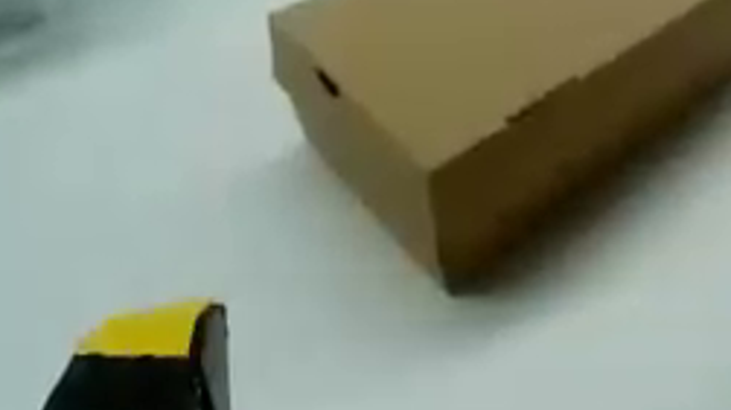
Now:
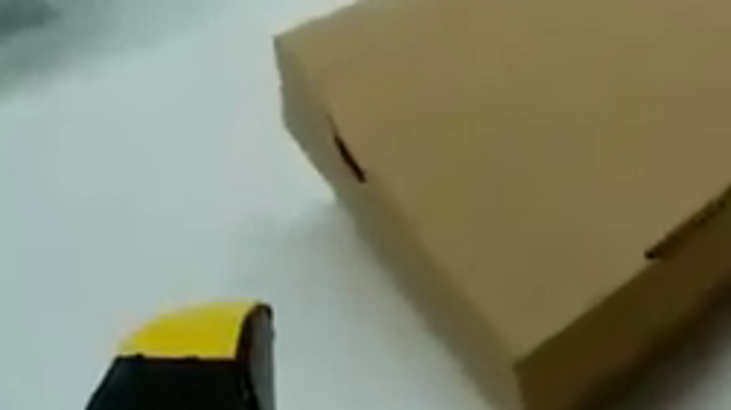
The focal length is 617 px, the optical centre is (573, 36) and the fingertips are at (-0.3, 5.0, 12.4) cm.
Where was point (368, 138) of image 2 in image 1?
[340, 64]
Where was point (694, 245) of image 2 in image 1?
[537, 122]
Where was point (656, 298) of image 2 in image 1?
[521, 162]
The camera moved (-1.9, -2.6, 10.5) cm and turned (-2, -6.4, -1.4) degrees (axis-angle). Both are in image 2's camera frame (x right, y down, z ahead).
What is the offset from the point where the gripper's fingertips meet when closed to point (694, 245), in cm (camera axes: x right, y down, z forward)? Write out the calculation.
In image 1: (537, 122)
Lens distortion: too large to triangulate
Estimated depth ≈ 15.1 cm
Right of the camera ≈ 3.1 cm
Down from the camera ≈ 5.4 cm
From the fingertips = (right, down, depth) − fingertips = (3.1, 5.4, 15.1) − (-0.3, 5.0, 12.4) = (3.4, 0.4, 2.7) cm
Would closing now pinch that exact spot? no
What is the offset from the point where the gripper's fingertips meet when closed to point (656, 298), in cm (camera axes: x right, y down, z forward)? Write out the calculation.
In image 1: (521, 162)
Lens distortion: too large to triangulate
Estimated depth ≈ 15.4 cm
Right of the camera ≈ 2.2 cm
Down from the camera ≈ 7.0 cm
From the fingertips = (right, down, depth) − fingertips = (2.2, 7.0, 15.4) − (-0.3, 5.0, 12.4) = (2.5, 2.0, 3.0) cm
Would closing now pinch that exact spot? no
